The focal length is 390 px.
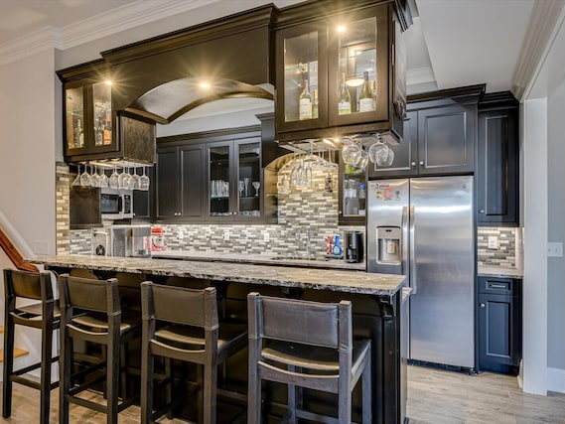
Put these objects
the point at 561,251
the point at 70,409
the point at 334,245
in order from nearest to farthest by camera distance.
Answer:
the point at 70,409, the point at 561,251, the point at 334,245

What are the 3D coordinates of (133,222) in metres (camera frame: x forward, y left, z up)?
(5.48, 2.11, -0.15)

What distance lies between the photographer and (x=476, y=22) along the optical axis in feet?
8.27

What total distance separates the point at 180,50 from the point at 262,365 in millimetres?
2231

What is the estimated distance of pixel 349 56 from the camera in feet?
7.85

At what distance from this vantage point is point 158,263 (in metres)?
2.72

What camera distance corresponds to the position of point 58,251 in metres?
3.36

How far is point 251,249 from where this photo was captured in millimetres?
5341

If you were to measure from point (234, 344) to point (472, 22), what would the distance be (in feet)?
8.03

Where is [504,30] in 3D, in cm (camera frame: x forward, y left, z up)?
(262, -146, 119)

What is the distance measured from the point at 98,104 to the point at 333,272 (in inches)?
97.0

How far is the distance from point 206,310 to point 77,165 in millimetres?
2337

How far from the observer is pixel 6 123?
367 cm

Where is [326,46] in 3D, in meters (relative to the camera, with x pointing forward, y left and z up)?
(2.38, -0.26, 1.01)

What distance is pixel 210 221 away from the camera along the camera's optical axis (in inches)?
206

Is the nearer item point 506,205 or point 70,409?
point 70,409

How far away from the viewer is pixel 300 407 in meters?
2.34

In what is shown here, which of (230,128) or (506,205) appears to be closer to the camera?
(506,205)

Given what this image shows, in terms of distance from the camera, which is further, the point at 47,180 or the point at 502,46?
the point at 47,180

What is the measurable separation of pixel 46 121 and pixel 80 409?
7.91 ft

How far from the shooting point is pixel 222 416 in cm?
256

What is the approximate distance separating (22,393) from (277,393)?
7.03ft

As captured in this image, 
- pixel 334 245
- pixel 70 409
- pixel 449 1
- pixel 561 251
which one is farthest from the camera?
pixel 334 245
